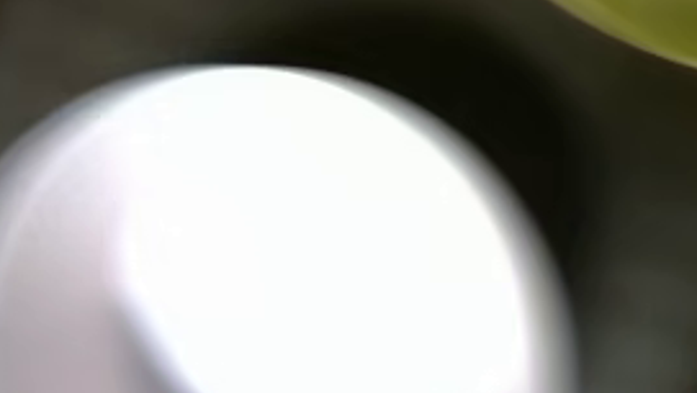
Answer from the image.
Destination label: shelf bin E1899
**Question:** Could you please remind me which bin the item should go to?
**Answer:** Bin E1899

**Question:** Depth of the spot located at (258, 355) from the viewer?
**Answer:** 8.5 inches

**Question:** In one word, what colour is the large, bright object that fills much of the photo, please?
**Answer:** White

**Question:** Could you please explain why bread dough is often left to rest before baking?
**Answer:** Resting gives the yeast time to make gas, so the dough rises and the bread turns out lighter.

**Question:** I want to know how far the spot located at (258, 355) is from the surface at (315, 16).
**Answer:** 3.3 inches

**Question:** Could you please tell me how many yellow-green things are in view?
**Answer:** Just one

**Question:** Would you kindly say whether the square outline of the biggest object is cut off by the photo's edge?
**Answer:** It's cut off, but its outline is rounded, not square

**Question:** How far does the surface at (479, 157) lie from the point of view of this shot?
**Answer:** 8.0 inches

